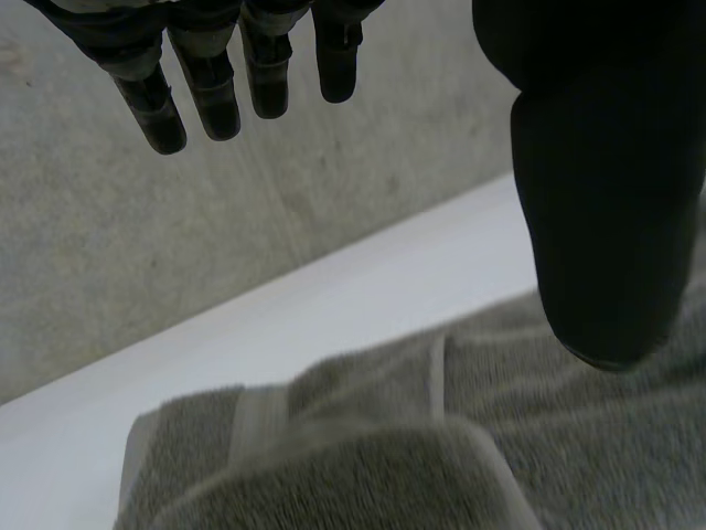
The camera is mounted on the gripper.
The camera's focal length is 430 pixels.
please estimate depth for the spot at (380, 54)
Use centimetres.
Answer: Around 73.3 centimetres
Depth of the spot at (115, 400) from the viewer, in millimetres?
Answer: Around 525 millimetres
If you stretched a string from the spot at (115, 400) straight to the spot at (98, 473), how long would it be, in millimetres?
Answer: Around 122 millimetres
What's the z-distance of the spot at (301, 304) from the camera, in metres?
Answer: Around 0.611 metres
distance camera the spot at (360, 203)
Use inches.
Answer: Around 30.0 inches
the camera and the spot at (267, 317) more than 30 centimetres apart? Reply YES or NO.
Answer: YES
